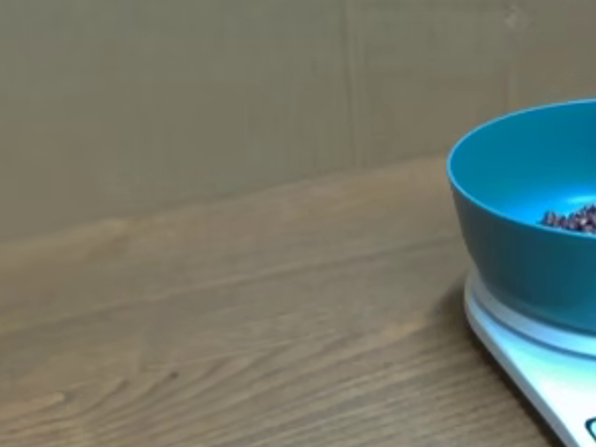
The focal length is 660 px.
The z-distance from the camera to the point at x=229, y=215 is 58.1 cm.
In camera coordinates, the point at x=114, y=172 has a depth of 59.4 cm.
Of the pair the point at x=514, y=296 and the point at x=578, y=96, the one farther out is the point at x=578, y=96.
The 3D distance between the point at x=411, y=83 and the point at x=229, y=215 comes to 20.2 cm.
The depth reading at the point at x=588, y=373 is 31.4 cm.
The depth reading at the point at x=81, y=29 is 53.9 cm.
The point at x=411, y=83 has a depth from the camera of 61.1 cm.
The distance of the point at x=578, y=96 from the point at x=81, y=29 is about 45.5 cm.
